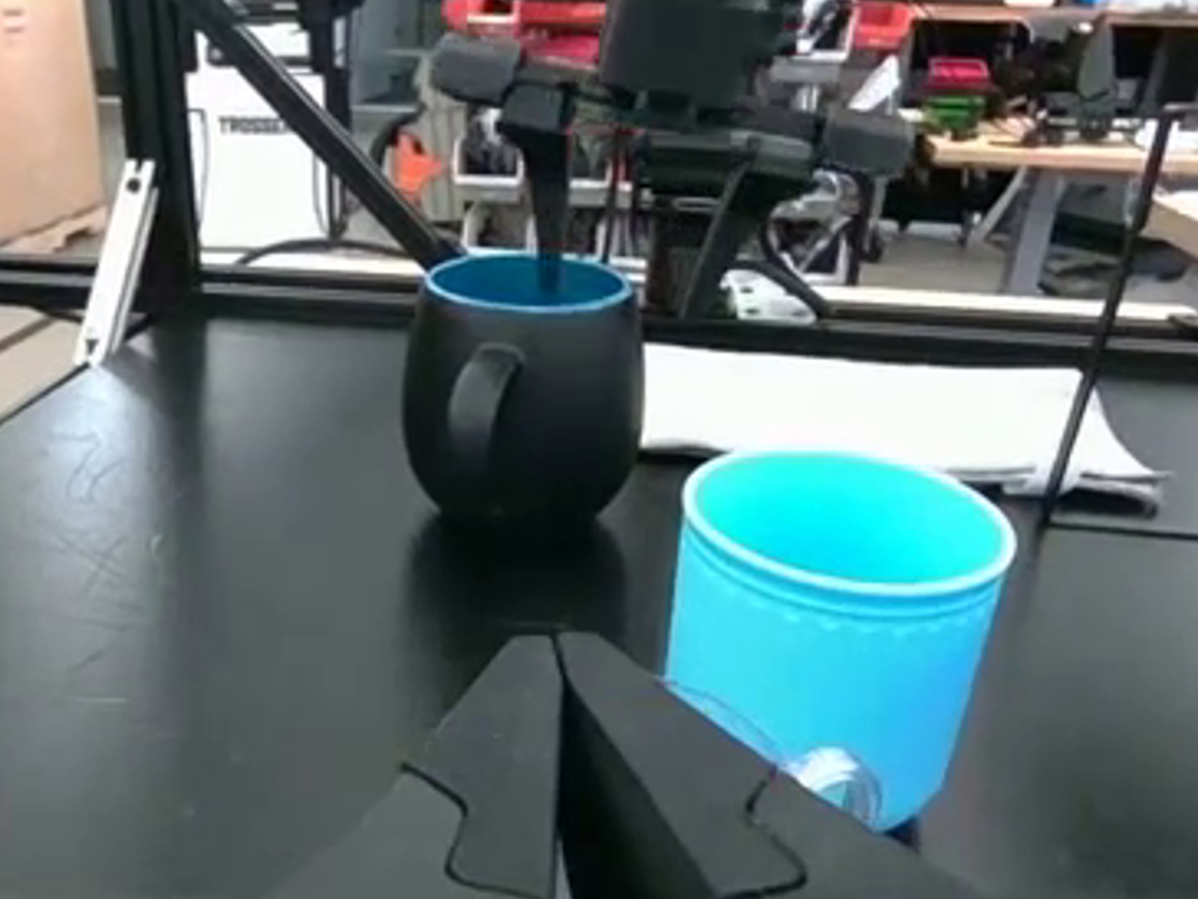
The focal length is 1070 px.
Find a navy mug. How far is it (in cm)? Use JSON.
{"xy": [524, 360], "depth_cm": 41.1}
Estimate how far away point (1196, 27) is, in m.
3.460
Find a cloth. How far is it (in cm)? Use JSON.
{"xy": [962, 423], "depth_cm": 56.6}
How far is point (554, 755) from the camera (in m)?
0.077
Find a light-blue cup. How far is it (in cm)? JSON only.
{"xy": [919, 544], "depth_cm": 31.1}
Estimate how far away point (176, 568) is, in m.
0.445
